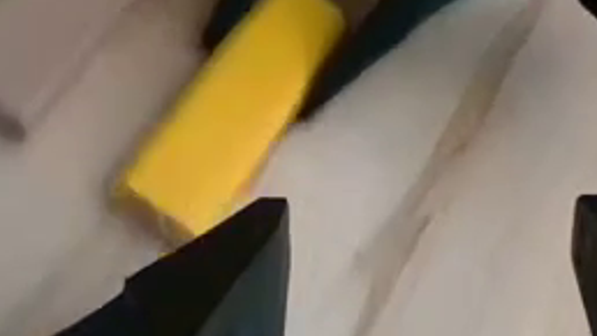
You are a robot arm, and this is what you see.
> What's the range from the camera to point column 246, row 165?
180 mm
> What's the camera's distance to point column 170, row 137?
175 mm
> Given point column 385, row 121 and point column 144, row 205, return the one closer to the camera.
point column 144, row 205
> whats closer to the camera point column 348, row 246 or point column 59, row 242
point column 59, row 242
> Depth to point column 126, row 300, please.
76 mm
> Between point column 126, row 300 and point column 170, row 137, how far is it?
102 mm
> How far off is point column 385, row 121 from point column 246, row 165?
53 mm
